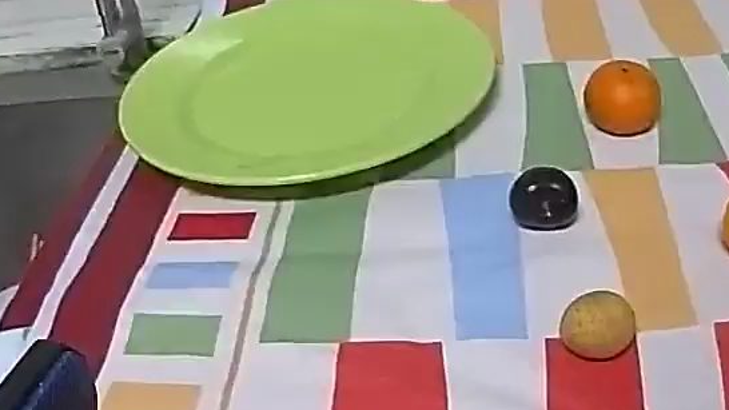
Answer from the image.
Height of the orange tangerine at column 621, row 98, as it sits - 3.1 centimeters
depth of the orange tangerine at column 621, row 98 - 41.3 centimeters
